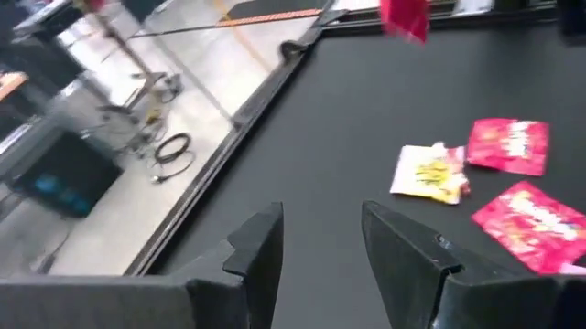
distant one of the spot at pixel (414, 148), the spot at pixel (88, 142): spot at pixel (88, 142)
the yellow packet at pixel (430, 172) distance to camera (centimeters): 37.5
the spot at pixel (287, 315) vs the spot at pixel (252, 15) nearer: spot at pixel (287, 315)
